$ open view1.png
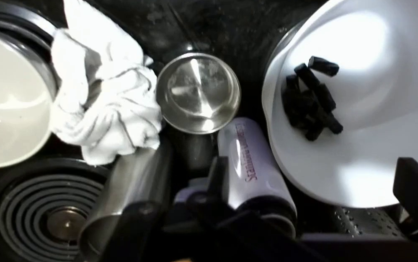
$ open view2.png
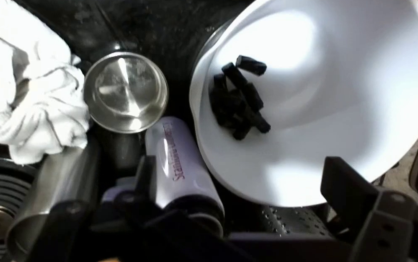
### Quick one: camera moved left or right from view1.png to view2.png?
right

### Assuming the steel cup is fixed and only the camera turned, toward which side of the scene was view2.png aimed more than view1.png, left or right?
right

